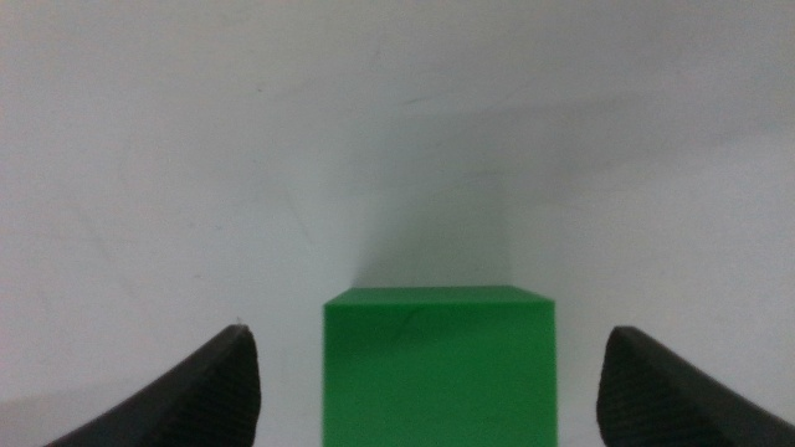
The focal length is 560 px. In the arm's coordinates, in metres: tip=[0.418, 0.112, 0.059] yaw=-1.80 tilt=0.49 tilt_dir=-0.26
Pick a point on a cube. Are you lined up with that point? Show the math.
Cube: at (436, 365)
Spot straight below the gripper: (424, 377)
Gap right in the image: about 0.001 m
Gap up in the image: about 0.002 m
Image right, in the arm's axes = (cos(yaw), sin(yaw)) = (cos(-1.80), sin(-1.80)) = (-0.227, -0.974)
Image up, in the arm's axes = (-sin(yaw), cos(yaw)) = (0.974, -0.227)
Move = gap right * image right + gap up * image up = 0.001 * (-0.227, -0.974) + 0.002 * (0.974, -0.227) = (0.002, -0.001) m
Target = tip + move = (0.418, 0.112) + (0.002, -0.001) = (0.420, 0.111) m
Length of the move = sqrt(0.002^2 + (-0.001)^2) = 0.002 m
Lined up (within 0.02 m)? 0.002 < 0.02, so yes
